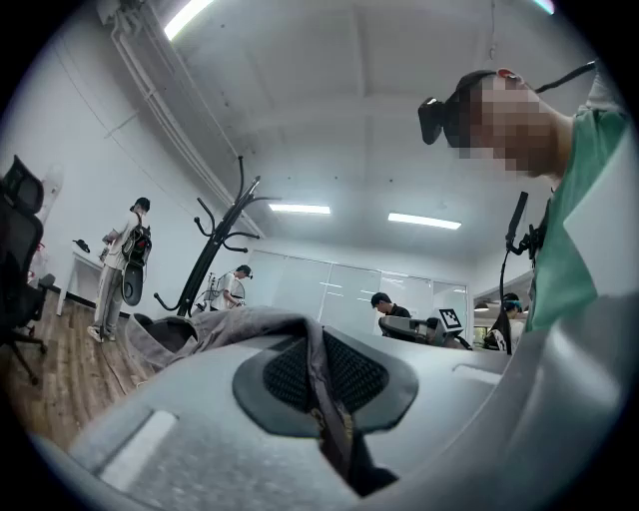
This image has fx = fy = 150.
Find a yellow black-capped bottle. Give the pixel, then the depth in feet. There isn't a yellow black-capped bottle in this view.
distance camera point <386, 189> Estimated at 9.2 ft.
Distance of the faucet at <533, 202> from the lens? I can't spot any faucet.
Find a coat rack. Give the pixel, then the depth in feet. <212, 255>, 1.8 ft
